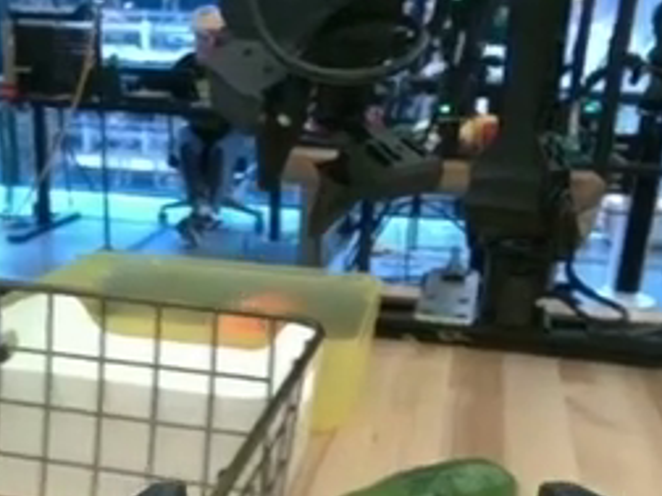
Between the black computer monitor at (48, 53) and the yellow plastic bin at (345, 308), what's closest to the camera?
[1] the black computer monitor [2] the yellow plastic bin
[2] the yellow plastic bin
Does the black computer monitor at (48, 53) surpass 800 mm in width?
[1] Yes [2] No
[2] No
